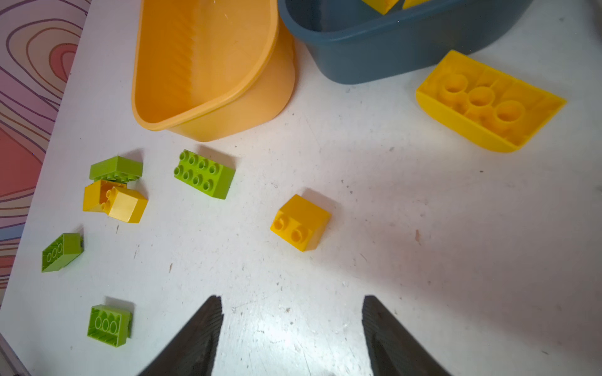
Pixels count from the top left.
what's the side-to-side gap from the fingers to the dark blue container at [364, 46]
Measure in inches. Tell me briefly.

Close to 1.9 inches to the right.

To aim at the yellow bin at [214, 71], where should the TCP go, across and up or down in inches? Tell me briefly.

It needs 3.5 inches to the left and 3.6 inches up.

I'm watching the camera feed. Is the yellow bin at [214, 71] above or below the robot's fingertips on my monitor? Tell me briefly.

The yellow bin at [214, 71] appears above the robot's fingertips in the picture.

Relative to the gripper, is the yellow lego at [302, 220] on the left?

no

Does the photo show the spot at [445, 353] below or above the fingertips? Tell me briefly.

In the photo, the spot at [445, 353] is below the fingertips.

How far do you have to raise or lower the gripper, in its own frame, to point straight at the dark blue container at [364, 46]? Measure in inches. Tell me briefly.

The gripper should go 4.0 inches up.

